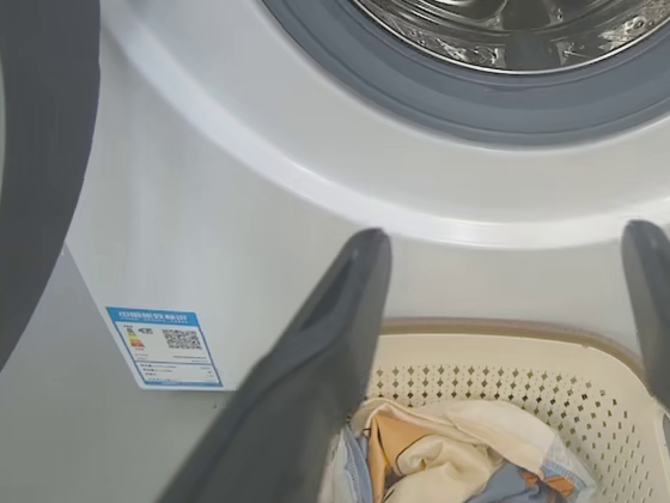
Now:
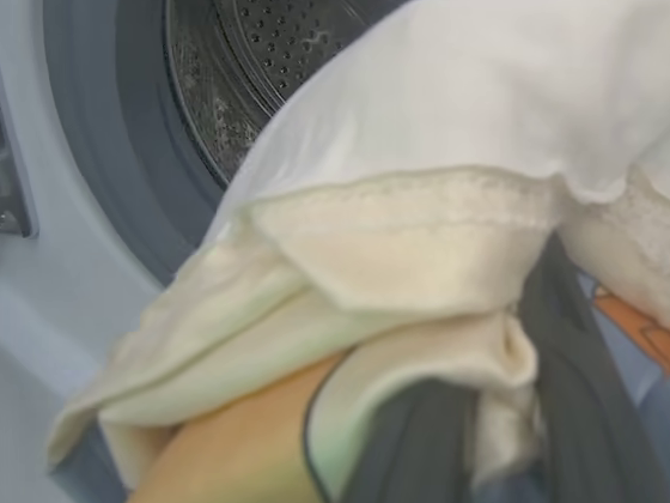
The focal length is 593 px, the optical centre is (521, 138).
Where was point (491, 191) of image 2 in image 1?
moved
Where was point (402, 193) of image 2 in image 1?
moved
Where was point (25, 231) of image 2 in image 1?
out of view
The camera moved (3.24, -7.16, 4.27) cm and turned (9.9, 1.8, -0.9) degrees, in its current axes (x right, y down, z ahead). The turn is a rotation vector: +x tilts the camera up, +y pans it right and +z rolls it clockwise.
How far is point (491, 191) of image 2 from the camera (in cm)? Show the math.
Match in image 1: it moved, so can't triangulate
Depth ≈ 7.8 cm
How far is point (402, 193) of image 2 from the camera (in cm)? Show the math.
Match in image 1: it moved, so can't triangulate
Depth ≈ 7.6 cm
